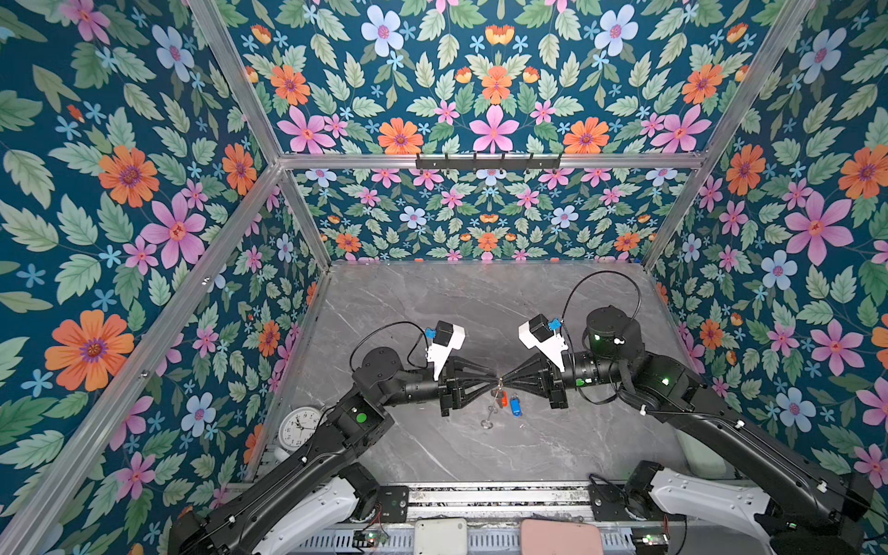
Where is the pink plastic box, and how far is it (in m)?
(534, 534), 0.702 m
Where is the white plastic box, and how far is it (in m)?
(429, 534), 0.705 m
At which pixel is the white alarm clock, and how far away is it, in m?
(299, 423), 0.831 m
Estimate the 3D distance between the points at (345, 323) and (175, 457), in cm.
50.3
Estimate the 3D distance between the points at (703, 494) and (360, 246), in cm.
113.7
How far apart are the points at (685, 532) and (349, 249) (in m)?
1.23
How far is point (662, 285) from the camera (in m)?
1.20
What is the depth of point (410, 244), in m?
1.21
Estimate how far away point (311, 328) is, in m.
1.08
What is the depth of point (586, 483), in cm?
79.1
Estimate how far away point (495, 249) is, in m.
1.23
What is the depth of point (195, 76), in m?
0.69
